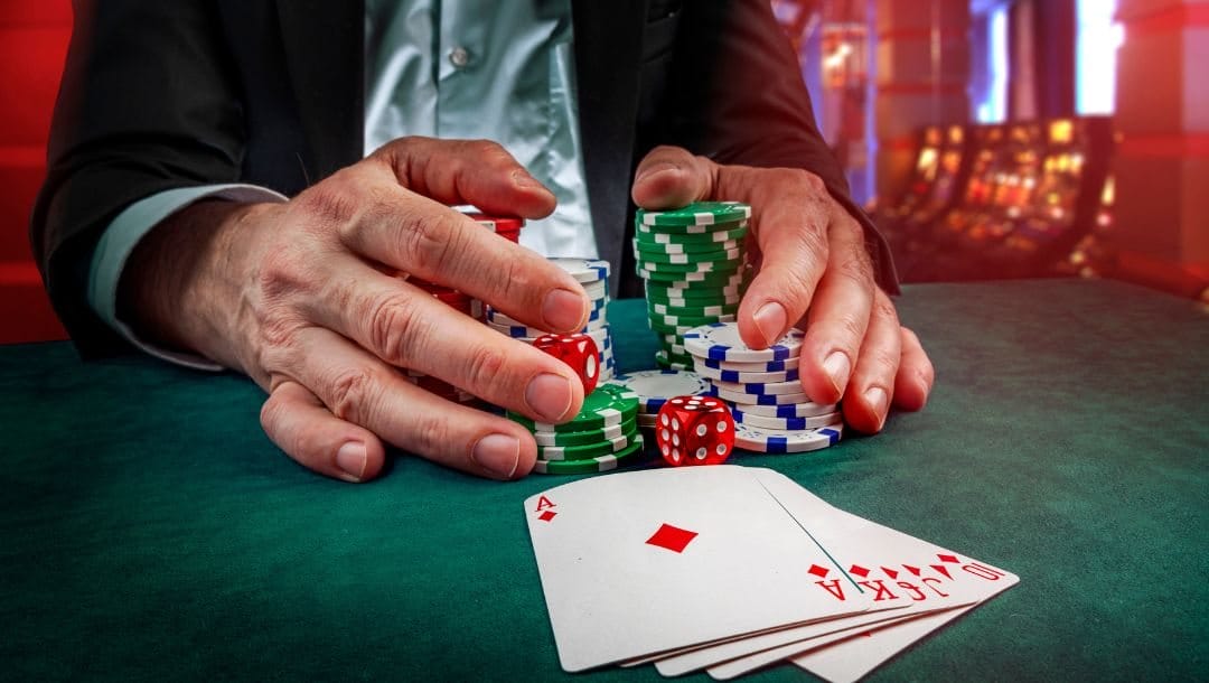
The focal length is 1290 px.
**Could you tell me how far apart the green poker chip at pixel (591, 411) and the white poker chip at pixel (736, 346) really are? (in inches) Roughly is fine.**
2 inches.

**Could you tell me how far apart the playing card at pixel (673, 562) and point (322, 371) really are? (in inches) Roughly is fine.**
5 inches.

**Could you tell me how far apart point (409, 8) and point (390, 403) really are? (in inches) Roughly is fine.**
10 inches.

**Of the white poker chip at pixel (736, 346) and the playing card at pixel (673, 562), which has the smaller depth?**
The playing card.

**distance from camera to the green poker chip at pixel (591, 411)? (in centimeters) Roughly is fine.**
36 centimeters.

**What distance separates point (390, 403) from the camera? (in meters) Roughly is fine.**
0.36 meters.

